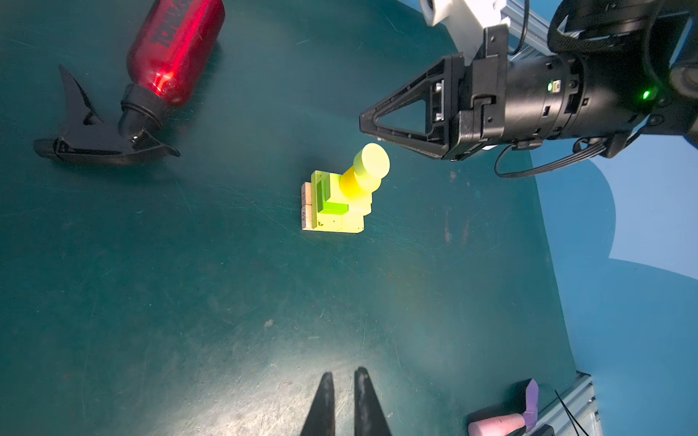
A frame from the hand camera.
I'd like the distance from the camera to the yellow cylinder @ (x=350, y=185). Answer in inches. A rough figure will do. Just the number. 9
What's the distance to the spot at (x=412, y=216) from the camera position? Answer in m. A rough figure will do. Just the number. 0.36
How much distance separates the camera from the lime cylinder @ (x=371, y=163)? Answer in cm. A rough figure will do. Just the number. 22
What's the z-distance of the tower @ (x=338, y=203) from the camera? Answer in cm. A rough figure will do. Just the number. 25
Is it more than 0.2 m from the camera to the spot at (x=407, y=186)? yes
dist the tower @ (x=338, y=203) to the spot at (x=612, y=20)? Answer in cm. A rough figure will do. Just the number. 22
